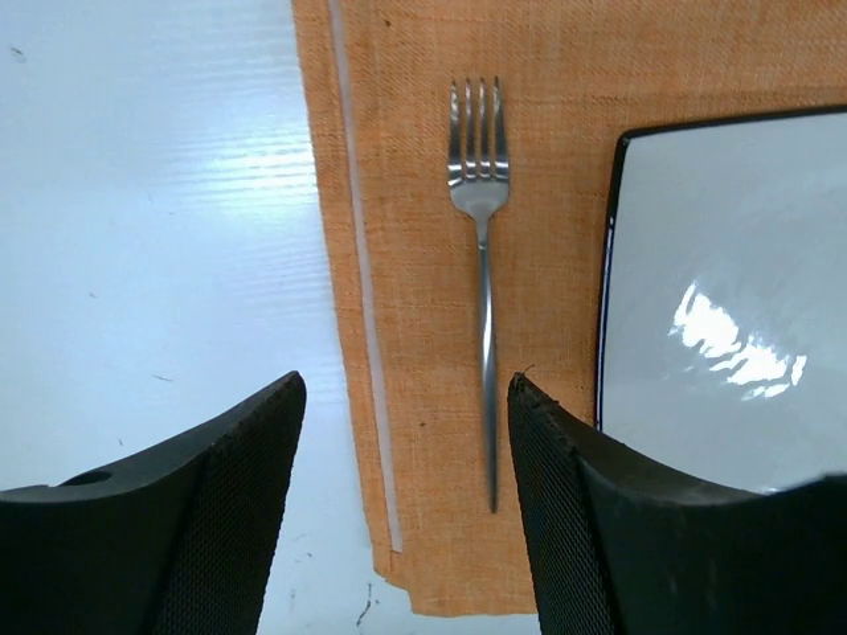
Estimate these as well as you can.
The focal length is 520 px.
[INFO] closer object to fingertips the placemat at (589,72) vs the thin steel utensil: thin steel utensil
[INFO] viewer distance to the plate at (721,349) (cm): 24
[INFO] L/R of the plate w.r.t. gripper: right
